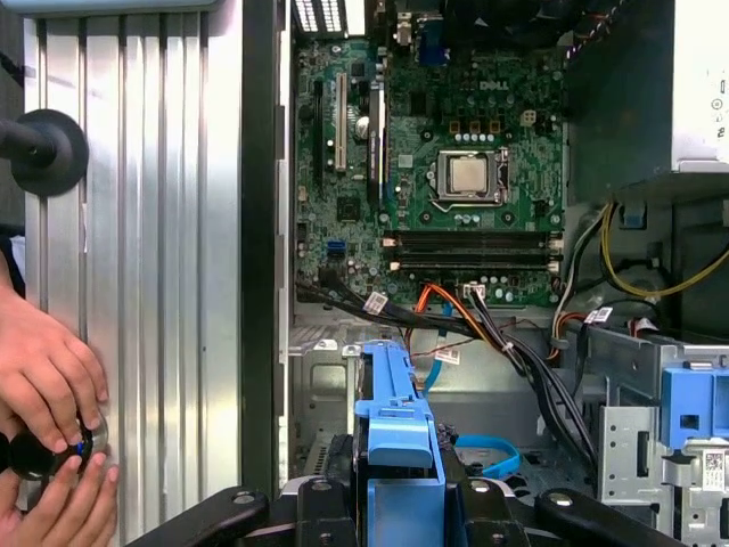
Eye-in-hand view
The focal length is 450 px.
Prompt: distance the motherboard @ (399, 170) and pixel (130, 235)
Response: 26.8 centimeters

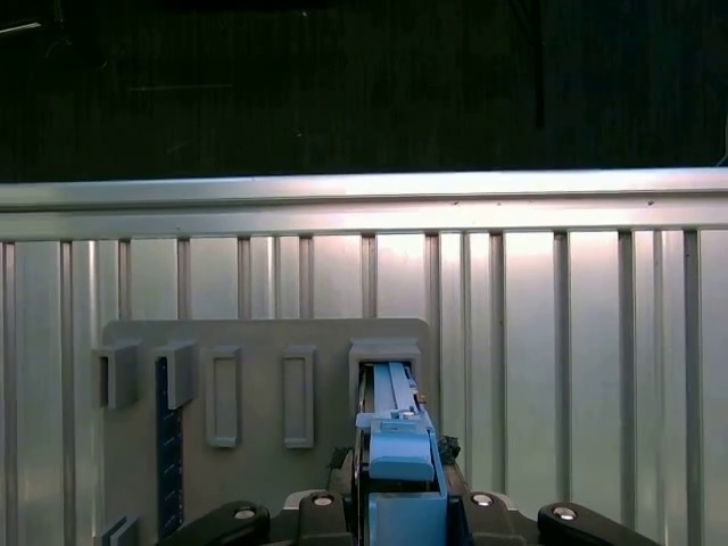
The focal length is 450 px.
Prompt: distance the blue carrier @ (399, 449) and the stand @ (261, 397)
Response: 16.1 centimeters

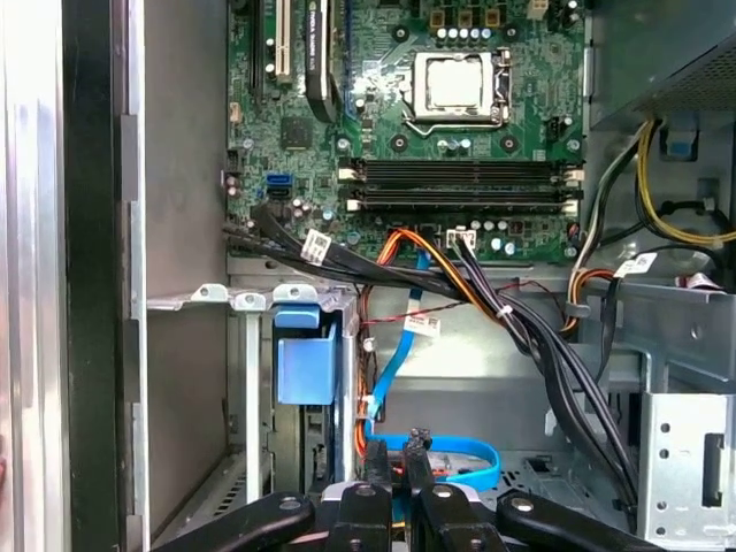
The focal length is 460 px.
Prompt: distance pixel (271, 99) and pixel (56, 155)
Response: 17.5 centimeters

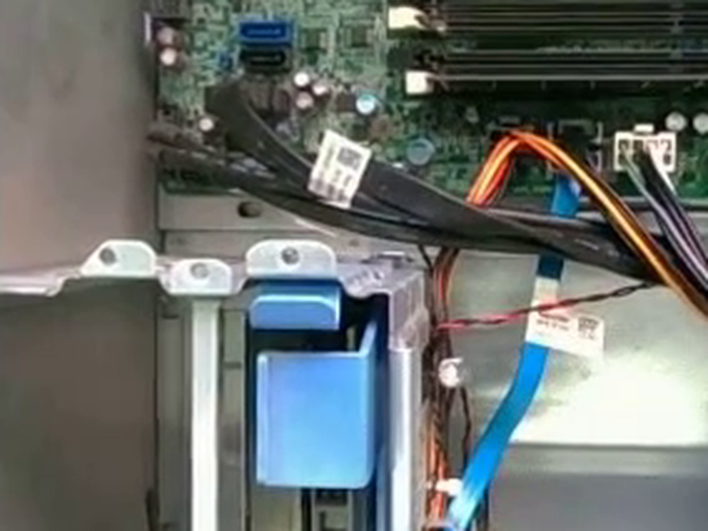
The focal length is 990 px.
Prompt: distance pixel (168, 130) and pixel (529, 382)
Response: 14.4 centimeters

